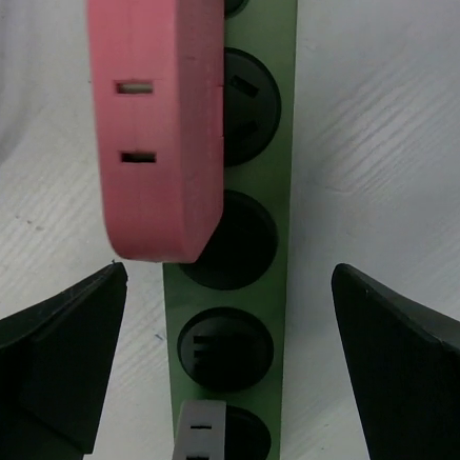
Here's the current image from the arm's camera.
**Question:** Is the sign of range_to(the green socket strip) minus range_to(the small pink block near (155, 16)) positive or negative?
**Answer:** positive

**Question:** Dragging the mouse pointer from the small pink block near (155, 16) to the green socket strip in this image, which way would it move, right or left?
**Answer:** right

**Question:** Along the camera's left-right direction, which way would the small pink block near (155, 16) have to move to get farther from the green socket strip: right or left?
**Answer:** left

